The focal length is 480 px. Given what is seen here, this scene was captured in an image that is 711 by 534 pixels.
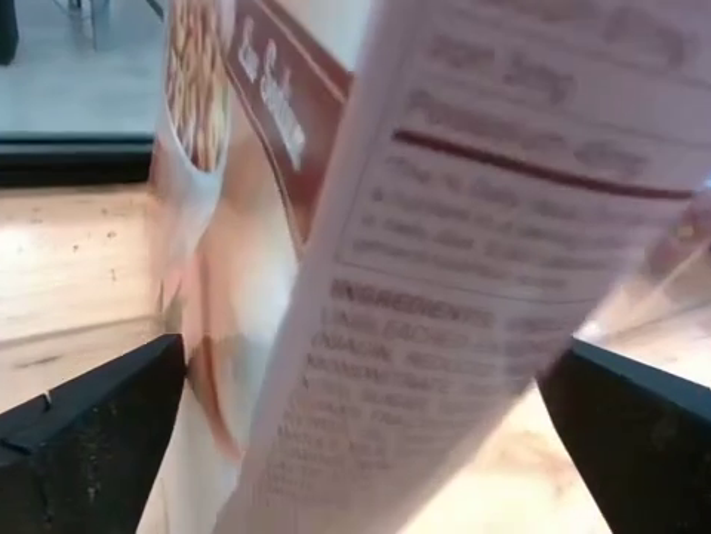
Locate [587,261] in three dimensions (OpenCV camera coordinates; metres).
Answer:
(0.030, -0.001, 0.065)

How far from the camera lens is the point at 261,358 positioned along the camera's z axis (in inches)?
2.89

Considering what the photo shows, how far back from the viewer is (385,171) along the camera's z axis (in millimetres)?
53

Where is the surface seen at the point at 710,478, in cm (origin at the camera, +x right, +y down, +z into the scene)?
(4.8, 2.9, 6.9)

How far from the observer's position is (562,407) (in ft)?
0.32

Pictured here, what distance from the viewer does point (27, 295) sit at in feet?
0.59

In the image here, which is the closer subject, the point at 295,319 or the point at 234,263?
the point at 295,319

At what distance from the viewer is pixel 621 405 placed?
0.08 metres

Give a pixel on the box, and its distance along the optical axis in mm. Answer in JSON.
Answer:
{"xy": [431, 267], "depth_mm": 61}

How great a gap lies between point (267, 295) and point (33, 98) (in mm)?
2333

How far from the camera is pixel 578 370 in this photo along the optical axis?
3.65 inches

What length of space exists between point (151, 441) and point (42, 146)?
0.21 meters

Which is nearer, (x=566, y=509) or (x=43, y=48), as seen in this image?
(x=566, y=509)

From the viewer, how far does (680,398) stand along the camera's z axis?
7.6 centimetres

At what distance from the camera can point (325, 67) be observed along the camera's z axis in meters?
0.06

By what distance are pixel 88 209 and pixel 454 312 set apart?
22.2 centimetres

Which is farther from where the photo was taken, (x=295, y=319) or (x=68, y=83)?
(x=68, y=83)

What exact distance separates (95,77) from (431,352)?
259.8cm
